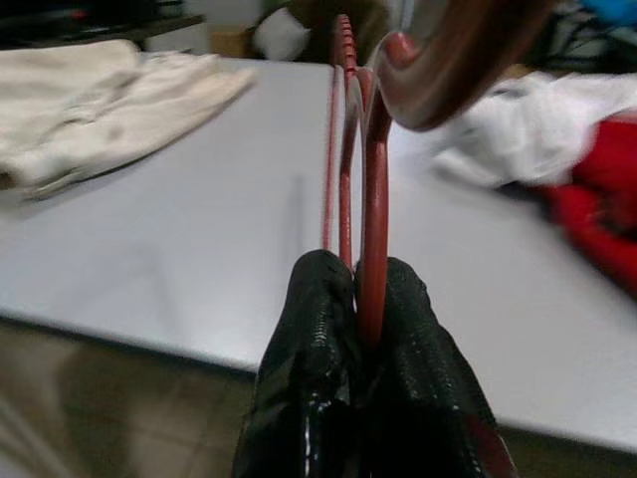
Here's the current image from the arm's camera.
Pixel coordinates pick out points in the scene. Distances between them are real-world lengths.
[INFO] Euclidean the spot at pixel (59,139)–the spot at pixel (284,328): 39.6 cm
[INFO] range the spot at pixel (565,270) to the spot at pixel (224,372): 24.0 cm
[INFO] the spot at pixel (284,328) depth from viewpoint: 6.7 cm
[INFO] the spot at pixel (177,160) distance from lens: 41.8 cm
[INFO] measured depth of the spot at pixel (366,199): 7.0 cm
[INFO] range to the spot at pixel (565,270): 28.5 cm
